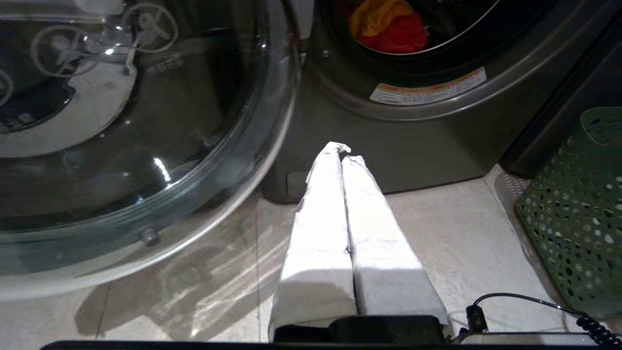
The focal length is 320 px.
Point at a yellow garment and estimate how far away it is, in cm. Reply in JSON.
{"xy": [370, 20], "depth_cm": 69.4}
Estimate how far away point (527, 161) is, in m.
0.873
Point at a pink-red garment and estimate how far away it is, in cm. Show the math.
Location: (402, 39)
Endpoints: (364, 45), (425, 29)
Size in the image = √((425 - 364)² + (45 - 29)²) = 63 px
Actual size ≈ 14.2 cm
Distance = focal length · actual size / size in the image = 320 · 14.2 / 63 = 72.1 cm
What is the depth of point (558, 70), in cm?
62.4
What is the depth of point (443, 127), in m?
0.683
